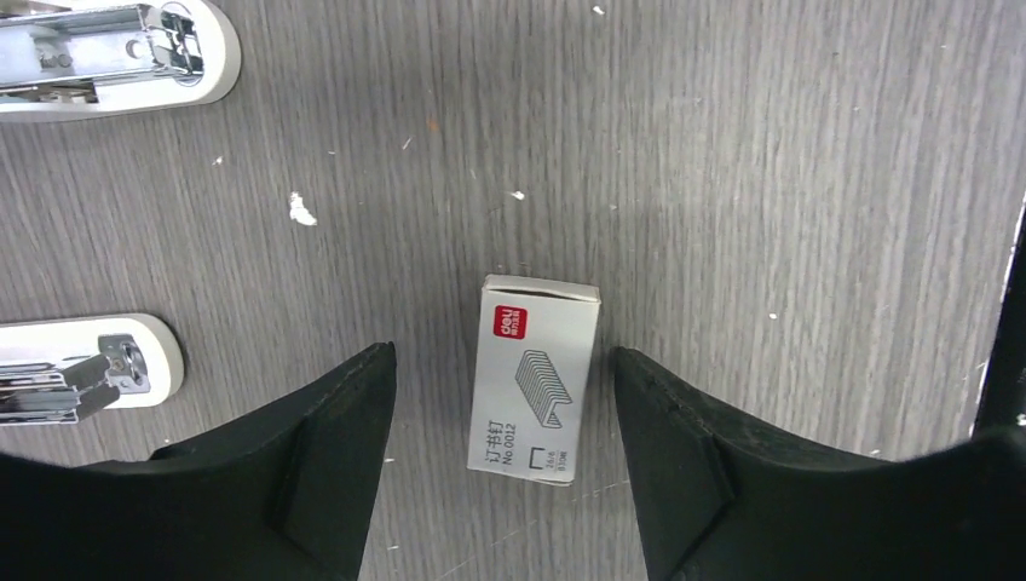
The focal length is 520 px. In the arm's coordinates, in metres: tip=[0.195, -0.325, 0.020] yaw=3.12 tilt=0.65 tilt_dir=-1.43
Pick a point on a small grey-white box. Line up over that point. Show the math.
Small grey-white box: pixel (535, 378)
Spot straight below the gripper: (504, 356)
Error right in the image: about 0.010 m
Error up in the image: about -0.002 m
Image right, in the arm's axes = (cos(yaw), sin(yaw)) = (cos(3.12), sin(3.12)) = (-1.000, 0.022)
Image up, in the arm's axes = (-sin(yaw), cos(yaw)) = (-0.022, -1.000)
Move = error right * image right + error up * image up = 0.010 * (-1.000, 0.022) + (-0.002) * (-0.022, -1.000) = (-0.010, 0.002) m
Goal = tip + move = (0.195, -0.325) + (-0.010, 0.002) = (0.185, -0.323) m
Distance to move = sqrt((-0.010)^2 + 0.002^2) = 0.010 m
Lined up to begin with (within 0.02 m)? 0.010 < 0.02, so yes
